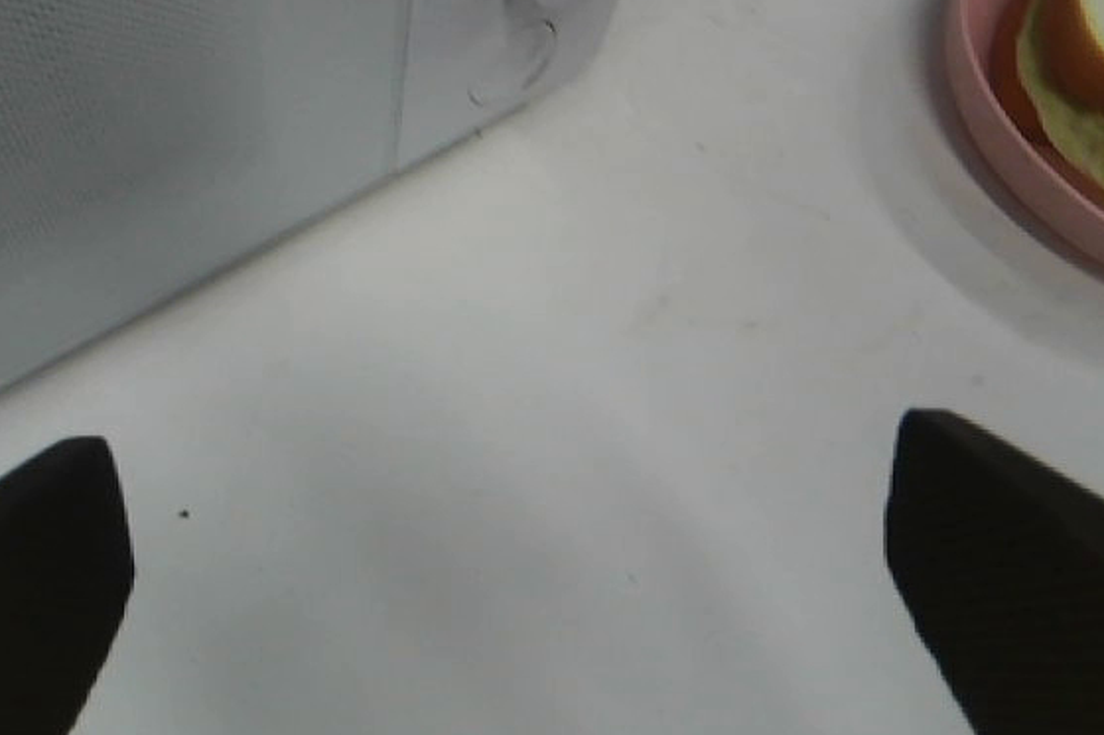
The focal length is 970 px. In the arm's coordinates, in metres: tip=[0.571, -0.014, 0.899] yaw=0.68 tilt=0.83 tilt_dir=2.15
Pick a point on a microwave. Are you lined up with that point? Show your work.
Microwave: pixel (162, 50)
Going straight down, the gripper lands at: (427, 656)
Offset right in the image ≈ -0.070 m
Offset up in the image ≈ 0.115 m
Image right, in the arm's axes = (cos(yaw), sin(yaw)) = (cos(0.68), sin(0.68)) = (0.778, 0.629)
Image up, in the arm's axes = (-sin(yaw), cos(yaw)) = (-0.629, 0.778)
Move = offset right · image right + offset up · image up = -0.070 · (0.778, 0.629) + 0.115 · (-0.629, 0.778) = (-0.127, 0.045) m
Goal = tip + move = (0.571, -0.014) + (-0.127, 0.045) = (0.444, 0.031) m
Length of the move = √((-0.127)² + 0.045²) = 0.135 m
Lined up (within 0.02 m)? 0.135 ≥ 0.02, so no
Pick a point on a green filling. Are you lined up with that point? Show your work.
Green filling: pixel (1087, 136)
Going straight down, the gripper lands at: (427, 656)
Offset right in the image ≈ 0.234 m
Offset up in the image ≈ 0.183 m
Image right, in the arm's axes = (cos(yaw), sin(yaw)) = (cos(0.68), sin(0.68)) = (0.778, 0.629)
Image up, in the arm's axes = (-sin(yaw), cos(yaw)) = (-0.629, 0.778)
Move = offset right · image right + offset up · image up = 0.234 · (0.778, 0.629) + 0.183 · (-0.629, 0.778) = (0.067, 0.290) m
Goal = tip + move = (0.571, -0.014) + (0.067, 0.290) = (0.638, 0.276) m
Length of the move = √(0.067² + 0.290²) = 0.298 m
Lined up (within 0.02 m)? 0.298 ≥ 0.02, so no
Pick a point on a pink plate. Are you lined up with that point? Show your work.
Pink plate: pixel (1059, 196)
Going straight down, the gripper lands at: (427, 656)
Offset right in the image ≈ 0.217 m
Offset up in the image ≈ 0.157 m
Image right, in the arm's axes = (cos(yaw), sin(yaw)) = (cos(0.68), sin(0.68)) = (0.778, 0.629)
Image up, in the arm's axes = (-sin(yaw), cos(yaw)) = (-0.629, 0.778)
Move = offset right · image right + offset up · image up = 0.217 · (0.778, 0.629) + 0.157 · (-0.629, 0.778) = (0.070, 0.259) m
Goal = tip + move = (0.571, -0.014) + (0.070, 0.259) = (0.641, 0.245) m
Length of the move = √(0.070² + 0.259²) = 0.268 m
Lined up (within 0.02 m)? 0.268 ≥ 0.02, so no
